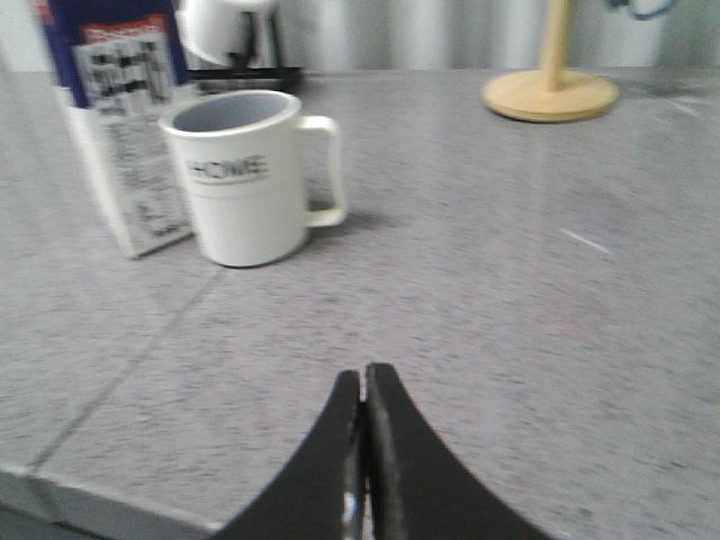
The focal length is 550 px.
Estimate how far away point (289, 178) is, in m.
0.355
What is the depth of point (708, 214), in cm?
37.4
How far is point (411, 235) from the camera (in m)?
0.388
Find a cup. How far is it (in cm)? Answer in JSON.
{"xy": [233, 141], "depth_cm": 32.0}
